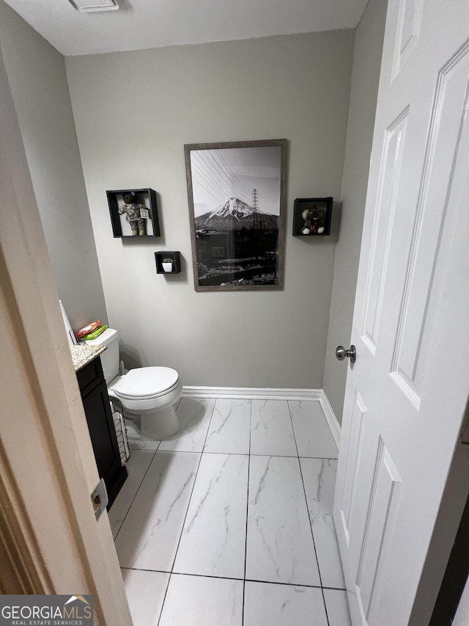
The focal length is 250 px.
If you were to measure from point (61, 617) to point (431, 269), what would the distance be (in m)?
0.89

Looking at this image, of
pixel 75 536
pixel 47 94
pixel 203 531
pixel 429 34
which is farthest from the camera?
pixel 47 94

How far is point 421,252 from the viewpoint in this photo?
1.82 ft

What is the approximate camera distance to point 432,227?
0.52m

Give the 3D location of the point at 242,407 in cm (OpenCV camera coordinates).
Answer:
(7, 79, 211)

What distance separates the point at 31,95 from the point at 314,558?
9.07 ft

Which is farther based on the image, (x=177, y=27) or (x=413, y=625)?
(x=177, y=27)

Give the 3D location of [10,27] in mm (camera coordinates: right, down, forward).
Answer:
(-1140, -1451, 1293)

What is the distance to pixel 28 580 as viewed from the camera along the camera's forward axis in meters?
0.36

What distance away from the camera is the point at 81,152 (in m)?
1.78

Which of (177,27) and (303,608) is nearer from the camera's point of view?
(303,608)

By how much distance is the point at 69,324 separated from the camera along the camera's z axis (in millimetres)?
1617

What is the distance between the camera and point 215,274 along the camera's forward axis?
6.33 feet

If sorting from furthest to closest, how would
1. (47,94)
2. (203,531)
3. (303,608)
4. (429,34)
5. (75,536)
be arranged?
(47,94) > (203,531) > (303,608) > (429,34) > (75,536)

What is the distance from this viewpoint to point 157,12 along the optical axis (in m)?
1.34

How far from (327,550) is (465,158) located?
154 cm

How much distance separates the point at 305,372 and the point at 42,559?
77.7 inches

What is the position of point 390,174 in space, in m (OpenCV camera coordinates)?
(0.45, -0.40, 0.73)

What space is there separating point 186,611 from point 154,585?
0.17 meters

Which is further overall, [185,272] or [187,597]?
[185,272]

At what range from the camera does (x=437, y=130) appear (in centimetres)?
52

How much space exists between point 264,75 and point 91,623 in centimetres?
235

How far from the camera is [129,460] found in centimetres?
168
